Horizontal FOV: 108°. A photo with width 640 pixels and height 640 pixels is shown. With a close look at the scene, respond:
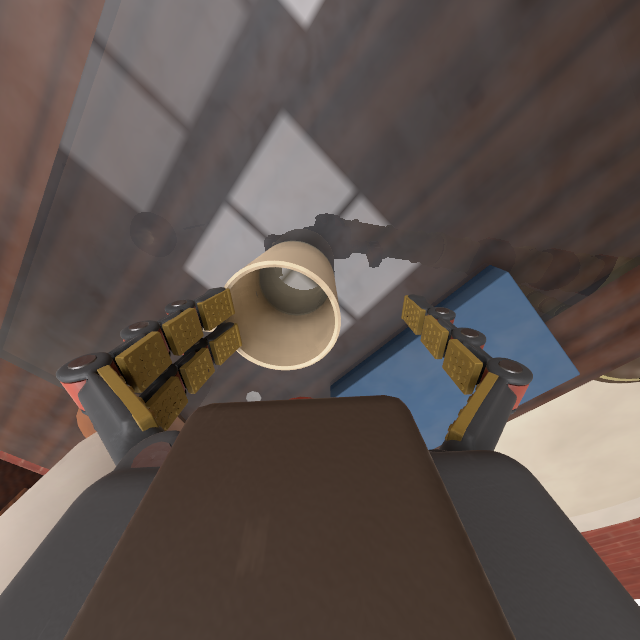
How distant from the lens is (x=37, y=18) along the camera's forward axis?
0.534 feet

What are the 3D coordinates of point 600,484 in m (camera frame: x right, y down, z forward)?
(1.496, 0.877, 1.235)

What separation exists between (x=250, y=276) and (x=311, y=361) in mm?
92

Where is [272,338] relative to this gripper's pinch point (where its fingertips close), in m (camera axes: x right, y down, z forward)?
(-0.037, 0.024, 0.040)

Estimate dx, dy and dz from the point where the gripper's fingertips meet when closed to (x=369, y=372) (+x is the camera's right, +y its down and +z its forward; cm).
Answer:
(6.3, 6.8, 9.9)

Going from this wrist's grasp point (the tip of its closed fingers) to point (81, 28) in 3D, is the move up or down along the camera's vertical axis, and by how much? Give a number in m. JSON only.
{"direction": "up", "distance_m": 0.200}

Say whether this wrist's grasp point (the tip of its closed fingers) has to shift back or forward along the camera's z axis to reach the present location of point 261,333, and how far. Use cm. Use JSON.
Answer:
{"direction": "forward", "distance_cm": 3.7}

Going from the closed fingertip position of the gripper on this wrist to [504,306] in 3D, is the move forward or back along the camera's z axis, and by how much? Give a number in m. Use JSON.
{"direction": "forward", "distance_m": 0.056}

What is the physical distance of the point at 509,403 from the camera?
0.276ft

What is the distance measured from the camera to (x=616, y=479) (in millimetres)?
1210

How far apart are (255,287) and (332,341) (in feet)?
0.348

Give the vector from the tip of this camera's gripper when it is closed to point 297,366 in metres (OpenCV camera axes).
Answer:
(-0.012, 0.043, 0.011)

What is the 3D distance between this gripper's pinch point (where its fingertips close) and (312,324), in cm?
5.9

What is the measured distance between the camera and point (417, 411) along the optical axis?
0.294 m

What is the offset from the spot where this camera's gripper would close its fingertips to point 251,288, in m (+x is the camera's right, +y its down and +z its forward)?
(-0.058, -0.022, 0.048)

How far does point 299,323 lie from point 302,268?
102mm

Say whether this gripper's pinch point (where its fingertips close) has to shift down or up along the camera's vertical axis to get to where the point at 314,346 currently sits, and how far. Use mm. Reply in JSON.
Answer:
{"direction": "down", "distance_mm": 29}

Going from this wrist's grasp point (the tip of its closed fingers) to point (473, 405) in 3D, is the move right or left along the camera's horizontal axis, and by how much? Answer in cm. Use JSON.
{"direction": "right", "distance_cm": 5.7}

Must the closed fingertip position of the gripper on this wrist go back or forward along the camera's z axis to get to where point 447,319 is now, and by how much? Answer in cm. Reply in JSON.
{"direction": "back", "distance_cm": 3.6}

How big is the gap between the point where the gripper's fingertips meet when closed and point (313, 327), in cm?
5.3
